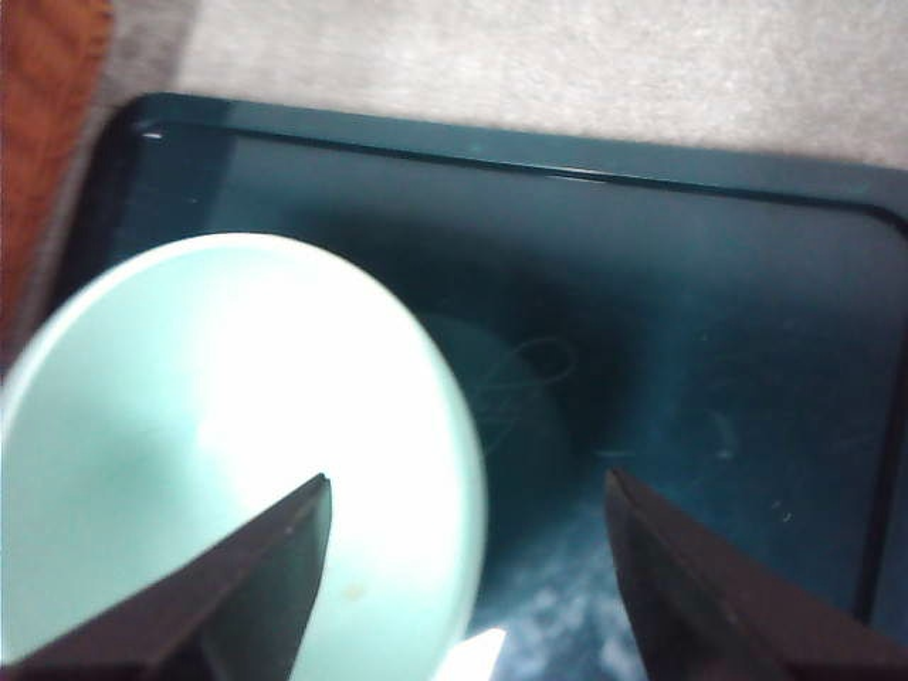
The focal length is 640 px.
**Robot, how far forward along the tool axis is the dark teal tray at [683, 318] from your fingertips?
a. 8.2 cm
b. 5.2 cm
c. 3.3 cm**
b. 5.2 cm

**need to line up on the dark teal tray at [683, 318], how much each way
a. 5.5 cm left, 1.7 cm up
b. 5.5 cm right, 1.7 cm up**
b. 5.5 cm right, 1.7 cm up

